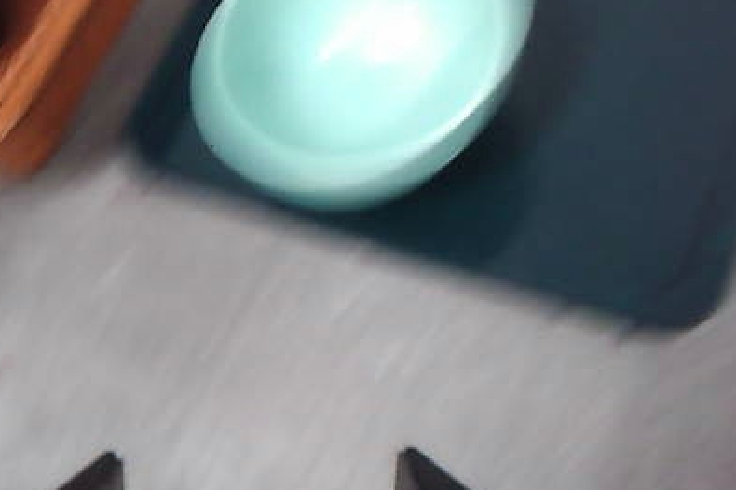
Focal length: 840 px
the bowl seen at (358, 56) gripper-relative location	Right by 4.6 centimetres, up by 2.8 centimetres and forward by 27.9 centimetres.
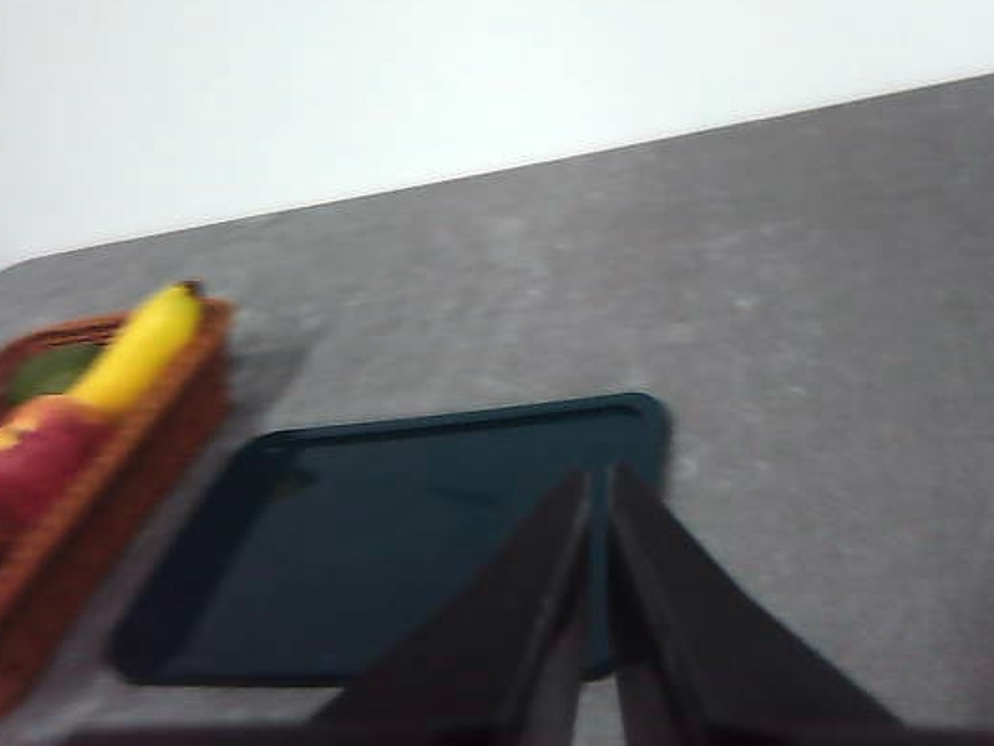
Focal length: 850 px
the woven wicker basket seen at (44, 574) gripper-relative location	Left by 26.6 centimetres, down by 20.8 centimetres and forward by 23.3 centimetres.
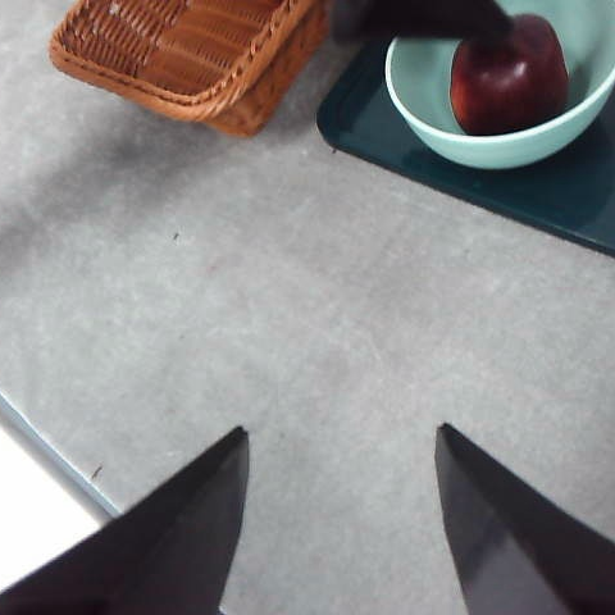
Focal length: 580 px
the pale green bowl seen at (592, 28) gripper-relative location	Right by 13.1 centimetres, up by 9.7 centimetres and forward by 23.0 centimetres.
